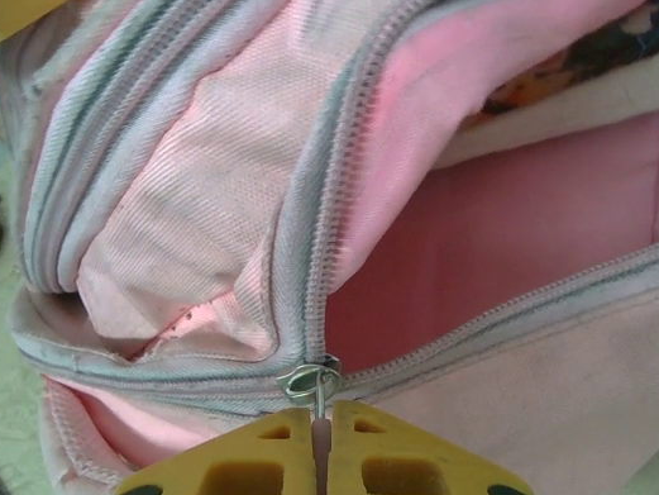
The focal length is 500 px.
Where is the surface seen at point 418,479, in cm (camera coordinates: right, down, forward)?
(1.3, 3.4, 7.3)

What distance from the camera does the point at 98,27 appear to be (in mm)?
96

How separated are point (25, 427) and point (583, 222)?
398 mm

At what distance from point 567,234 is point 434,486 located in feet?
0.752

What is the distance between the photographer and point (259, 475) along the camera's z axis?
0.072m

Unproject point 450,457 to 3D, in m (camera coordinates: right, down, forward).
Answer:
(0.018, 0.030, 0.071)

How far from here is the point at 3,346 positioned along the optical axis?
426 millimetres

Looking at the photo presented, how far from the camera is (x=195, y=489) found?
63mm

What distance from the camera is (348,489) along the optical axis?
0.063 meters

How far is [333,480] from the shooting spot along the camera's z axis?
0.214 ft

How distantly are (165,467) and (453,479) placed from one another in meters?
0.040

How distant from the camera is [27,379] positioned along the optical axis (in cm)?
38.4

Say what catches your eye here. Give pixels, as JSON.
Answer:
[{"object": "colourful book", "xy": [603, 56]}]

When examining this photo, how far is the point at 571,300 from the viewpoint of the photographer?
0.483ft
